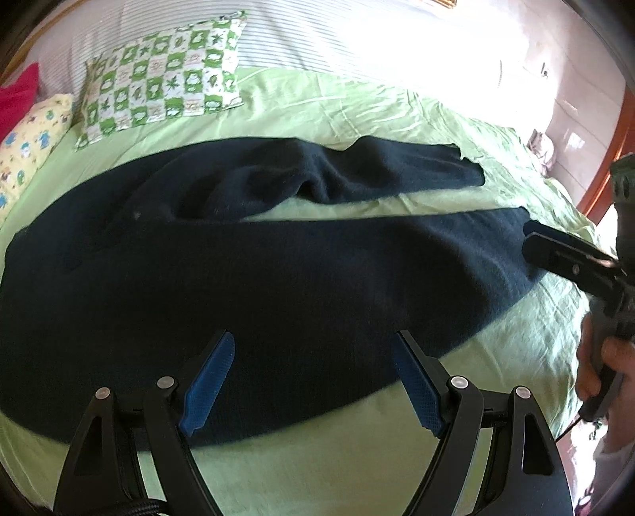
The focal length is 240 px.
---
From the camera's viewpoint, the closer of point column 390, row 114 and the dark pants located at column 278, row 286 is the dark pants located at column 278, row 286.
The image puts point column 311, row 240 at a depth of one hundred eighty-nine millimetres.
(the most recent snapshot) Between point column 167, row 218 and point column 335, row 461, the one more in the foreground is point column 335, row 461.
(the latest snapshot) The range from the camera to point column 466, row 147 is three hundred eighty-seven millimetres.
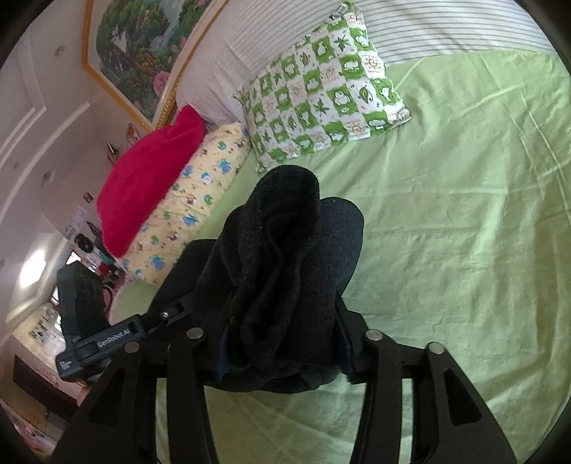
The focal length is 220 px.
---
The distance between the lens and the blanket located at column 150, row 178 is four hundred seventy-six millimetres.
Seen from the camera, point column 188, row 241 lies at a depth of four hundred ninety-eight millimetres.
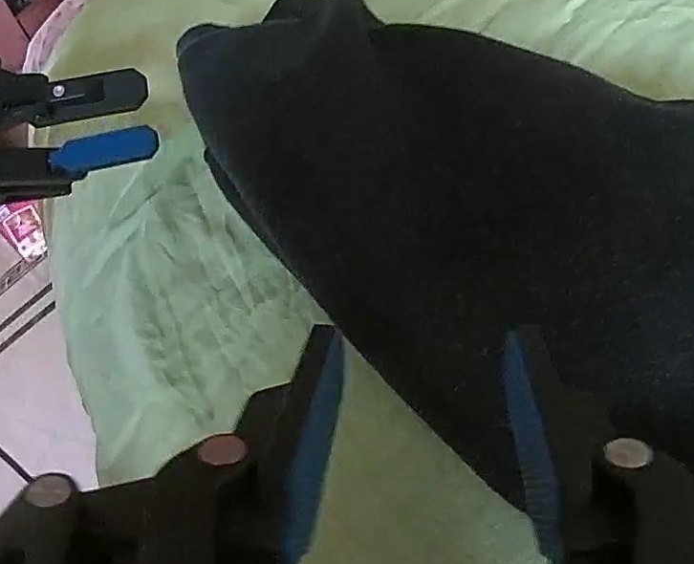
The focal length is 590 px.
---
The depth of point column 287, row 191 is two hundred twenty-seven millimetres.
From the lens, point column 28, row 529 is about sixty-eight millimetres away.
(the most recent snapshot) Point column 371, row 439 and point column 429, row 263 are sixty millimetres apart.
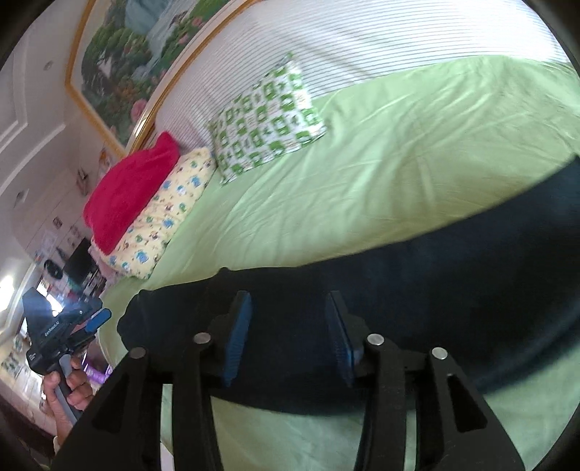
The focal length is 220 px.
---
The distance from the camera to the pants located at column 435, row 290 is one hundred thirty-two millimetres.
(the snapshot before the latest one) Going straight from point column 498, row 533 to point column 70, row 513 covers one hundred fourteen millimetres.
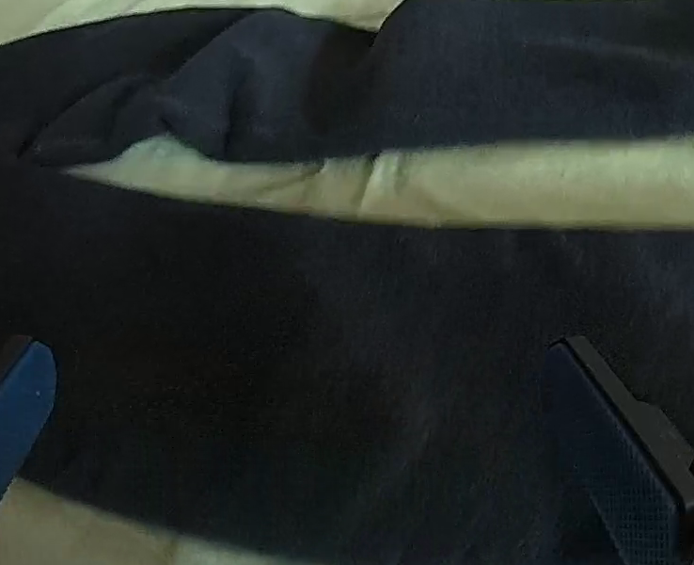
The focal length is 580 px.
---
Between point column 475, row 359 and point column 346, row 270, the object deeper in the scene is point column 346, row 270.
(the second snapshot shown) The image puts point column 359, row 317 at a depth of ninety millimetres.
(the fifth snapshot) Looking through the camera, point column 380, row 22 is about three hundred thirty-five millimetres away.
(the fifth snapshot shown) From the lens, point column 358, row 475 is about one hundred fifty millimetres away.
